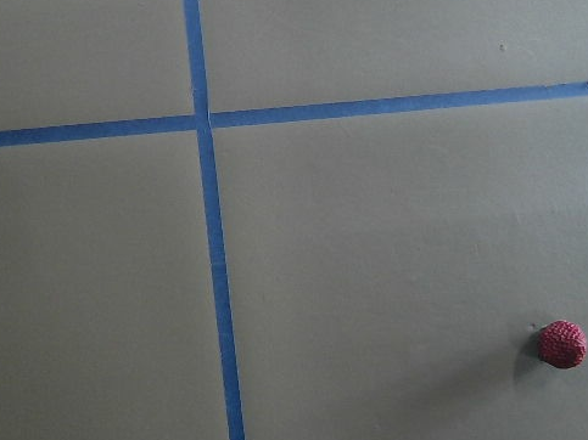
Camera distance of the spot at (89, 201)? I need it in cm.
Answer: 36.1 centimeters
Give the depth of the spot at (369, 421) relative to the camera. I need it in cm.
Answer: 36.2 centimeters
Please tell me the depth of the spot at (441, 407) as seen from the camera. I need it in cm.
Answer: 36.5 centimeters
